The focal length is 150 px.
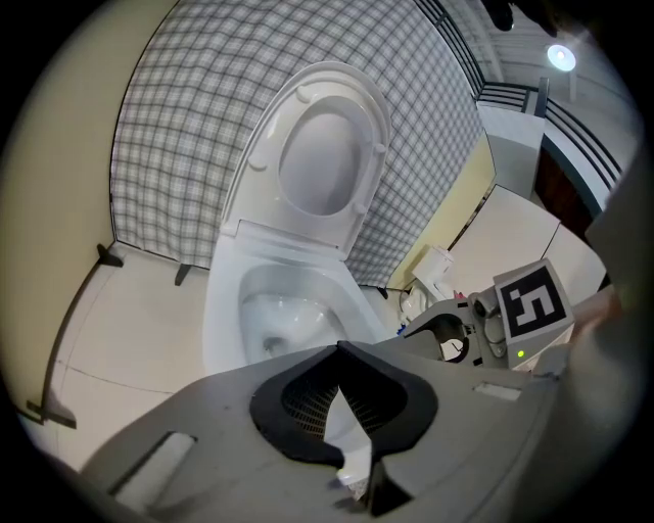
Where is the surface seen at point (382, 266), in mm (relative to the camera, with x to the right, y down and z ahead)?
(426, 30, 1179)

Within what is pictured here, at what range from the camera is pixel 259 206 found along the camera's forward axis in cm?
33.2

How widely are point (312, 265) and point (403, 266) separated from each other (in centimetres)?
112.7

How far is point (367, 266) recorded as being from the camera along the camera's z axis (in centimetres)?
110.5

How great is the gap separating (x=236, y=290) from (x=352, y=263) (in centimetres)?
84.9

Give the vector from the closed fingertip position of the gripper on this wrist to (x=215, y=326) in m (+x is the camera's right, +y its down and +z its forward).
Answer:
(-0.156, 0.031, 0.057)

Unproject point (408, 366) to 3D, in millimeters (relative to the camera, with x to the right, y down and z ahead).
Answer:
(38, 50, 61)

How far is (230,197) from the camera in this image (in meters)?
0.29

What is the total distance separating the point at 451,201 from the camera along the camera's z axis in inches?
40.11

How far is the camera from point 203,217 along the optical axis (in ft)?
1.73

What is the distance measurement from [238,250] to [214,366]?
23.8 centimetres

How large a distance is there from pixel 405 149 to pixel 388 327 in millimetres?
1130

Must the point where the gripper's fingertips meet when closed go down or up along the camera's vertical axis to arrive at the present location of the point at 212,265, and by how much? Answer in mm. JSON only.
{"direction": "up", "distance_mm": 48}

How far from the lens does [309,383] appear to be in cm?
6.6

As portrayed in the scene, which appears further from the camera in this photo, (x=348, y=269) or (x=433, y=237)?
(x=433, y=237)

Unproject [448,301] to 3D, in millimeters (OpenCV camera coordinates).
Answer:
(158, 53, 172)

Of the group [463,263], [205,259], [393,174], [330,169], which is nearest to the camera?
[330,169]

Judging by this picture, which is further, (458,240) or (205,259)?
(458,240)

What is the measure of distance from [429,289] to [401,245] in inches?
16.76

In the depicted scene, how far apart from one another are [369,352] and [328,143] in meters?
0.47

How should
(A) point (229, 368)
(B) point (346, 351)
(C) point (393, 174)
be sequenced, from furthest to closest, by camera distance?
(C) point (393, 174) → (A) point (229, 368) → (B) point (346, 351)

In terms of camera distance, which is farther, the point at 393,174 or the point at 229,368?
the point at 393,174

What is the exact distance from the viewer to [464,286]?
1.33 meters

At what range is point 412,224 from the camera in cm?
100.7

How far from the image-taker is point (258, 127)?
24.1 cm

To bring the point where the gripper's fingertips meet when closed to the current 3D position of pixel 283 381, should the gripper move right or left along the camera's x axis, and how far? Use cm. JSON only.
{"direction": "left", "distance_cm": 2.7}

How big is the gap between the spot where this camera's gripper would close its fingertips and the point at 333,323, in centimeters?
33.5
